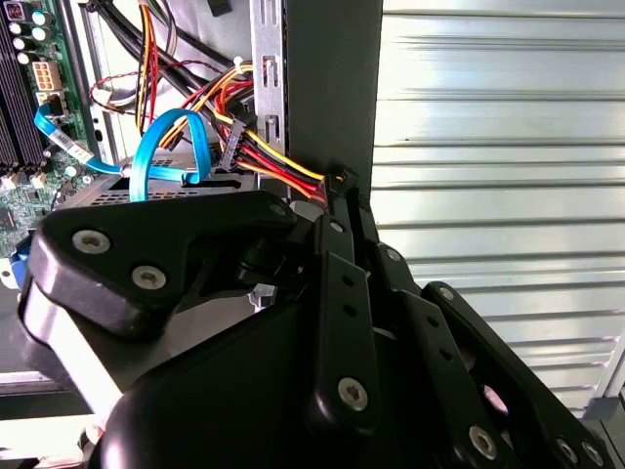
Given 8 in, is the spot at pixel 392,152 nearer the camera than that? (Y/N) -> N
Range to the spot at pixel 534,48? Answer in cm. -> 31.4 cm
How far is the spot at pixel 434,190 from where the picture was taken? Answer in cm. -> 36.3 cm
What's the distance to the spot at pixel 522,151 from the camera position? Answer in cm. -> 35.3 cm
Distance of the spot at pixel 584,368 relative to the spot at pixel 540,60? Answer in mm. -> 391 mm
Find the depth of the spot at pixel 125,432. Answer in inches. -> 2.1 in
